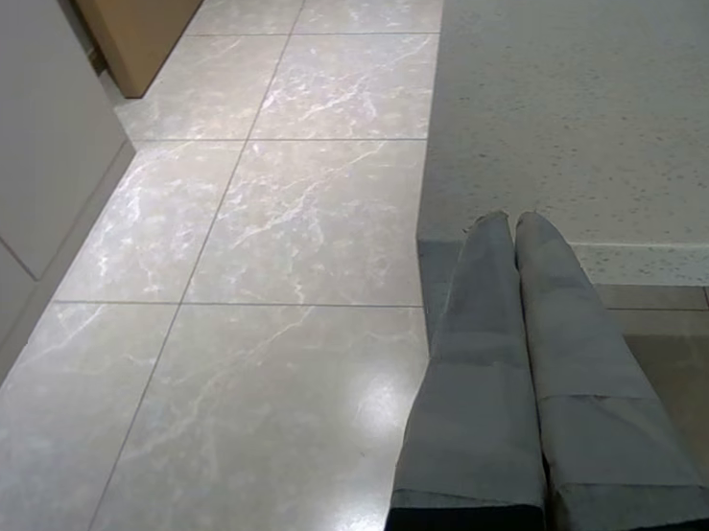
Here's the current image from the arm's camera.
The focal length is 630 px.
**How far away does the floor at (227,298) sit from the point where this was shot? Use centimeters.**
149

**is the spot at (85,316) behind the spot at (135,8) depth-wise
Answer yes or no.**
No.

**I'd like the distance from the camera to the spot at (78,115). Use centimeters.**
164

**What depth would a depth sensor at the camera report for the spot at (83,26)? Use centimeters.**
197

